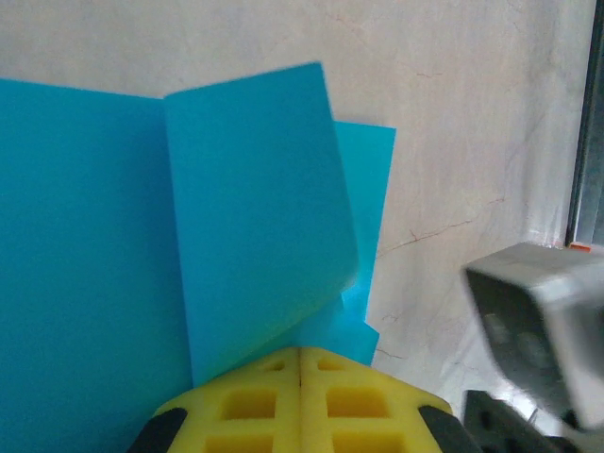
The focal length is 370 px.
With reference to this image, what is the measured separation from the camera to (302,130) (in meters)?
0.068

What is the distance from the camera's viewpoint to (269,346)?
0.272 feet

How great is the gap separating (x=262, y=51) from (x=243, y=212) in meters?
0.030

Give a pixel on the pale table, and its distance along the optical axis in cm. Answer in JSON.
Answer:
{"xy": [472, 142], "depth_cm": 14.8}

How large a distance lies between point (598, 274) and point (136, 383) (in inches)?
4.02

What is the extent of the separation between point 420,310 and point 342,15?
0.366ft

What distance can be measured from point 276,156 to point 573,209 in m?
0.419

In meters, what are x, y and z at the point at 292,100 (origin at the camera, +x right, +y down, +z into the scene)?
(-0.001, -0.022, 0.065)

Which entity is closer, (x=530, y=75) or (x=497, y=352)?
(x=497, y=352)

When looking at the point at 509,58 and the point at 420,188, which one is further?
the point at 509,58

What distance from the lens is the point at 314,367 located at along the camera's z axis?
0.078 meters

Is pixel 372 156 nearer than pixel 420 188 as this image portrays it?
Yes

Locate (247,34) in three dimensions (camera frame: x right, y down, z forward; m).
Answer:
(-0.009, -0.034, 0.064)

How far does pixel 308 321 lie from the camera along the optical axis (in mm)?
88

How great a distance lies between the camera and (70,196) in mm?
49

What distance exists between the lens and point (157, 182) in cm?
5.5

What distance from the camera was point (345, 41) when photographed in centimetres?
8.3

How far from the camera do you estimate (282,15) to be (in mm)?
69
